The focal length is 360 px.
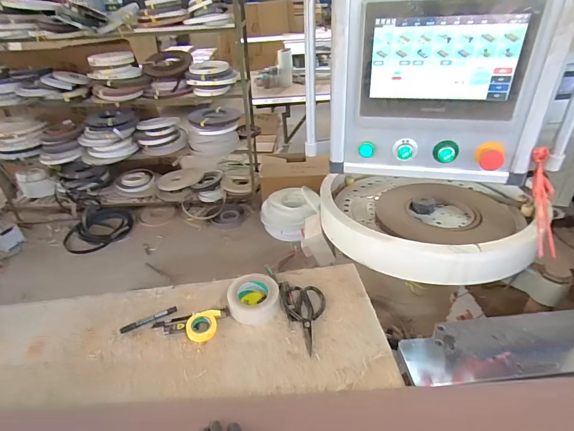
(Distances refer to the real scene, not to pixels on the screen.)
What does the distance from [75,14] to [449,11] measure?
245.7 cm

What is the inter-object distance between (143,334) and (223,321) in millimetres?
186

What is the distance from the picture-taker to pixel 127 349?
797 millimetres

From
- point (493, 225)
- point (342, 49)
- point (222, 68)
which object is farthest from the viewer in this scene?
point (222, 68)

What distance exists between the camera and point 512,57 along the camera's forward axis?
556mm

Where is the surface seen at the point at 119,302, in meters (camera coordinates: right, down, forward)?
(-0.446, 0.231, 0.945)

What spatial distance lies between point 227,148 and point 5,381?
2.234m

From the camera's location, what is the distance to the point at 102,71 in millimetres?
2343

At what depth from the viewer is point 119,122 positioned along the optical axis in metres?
2.548

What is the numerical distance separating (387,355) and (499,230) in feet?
1.945

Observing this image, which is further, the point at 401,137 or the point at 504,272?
the point at 504,272

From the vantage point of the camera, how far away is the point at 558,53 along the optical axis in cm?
54.4

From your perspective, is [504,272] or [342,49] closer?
[342,49]

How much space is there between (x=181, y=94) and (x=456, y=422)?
248.9 cm

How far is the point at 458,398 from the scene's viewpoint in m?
0.589

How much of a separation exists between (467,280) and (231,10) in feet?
7.053

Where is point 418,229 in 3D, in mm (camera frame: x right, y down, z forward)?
(397, 44, 1074)

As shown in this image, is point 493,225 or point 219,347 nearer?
point 219,347

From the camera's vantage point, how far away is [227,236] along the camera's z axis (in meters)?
2.814

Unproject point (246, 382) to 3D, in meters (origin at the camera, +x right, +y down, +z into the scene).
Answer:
(-0.079, 0.330, 0.702)

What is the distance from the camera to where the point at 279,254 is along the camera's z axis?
8.641 ft

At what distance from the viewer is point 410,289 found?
2185mm

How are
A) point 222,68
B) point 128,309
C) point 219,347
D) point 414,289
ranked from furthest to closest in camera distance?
point 222,68, point 414,289, point 128,309, point 219,347
